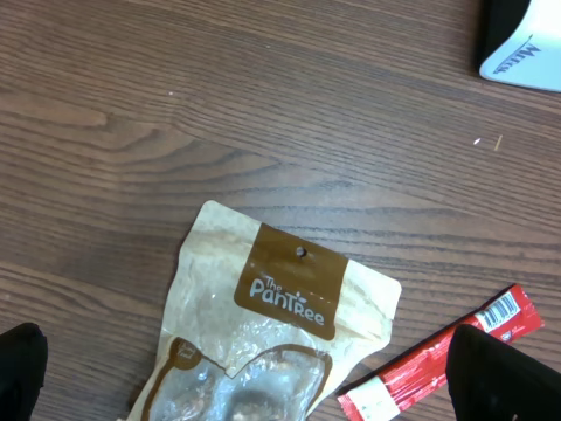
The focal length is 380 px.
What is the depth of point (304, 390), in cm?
25.6
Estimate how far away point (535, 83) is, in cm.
28.5
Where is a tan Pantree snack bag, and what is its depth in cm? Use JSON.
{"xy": [278, 316], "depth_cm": 24.5}
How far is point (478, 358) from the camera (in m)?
0.078
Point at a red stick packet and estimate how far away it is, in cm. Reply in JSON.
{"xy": [406, 380], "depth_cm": 26.6}
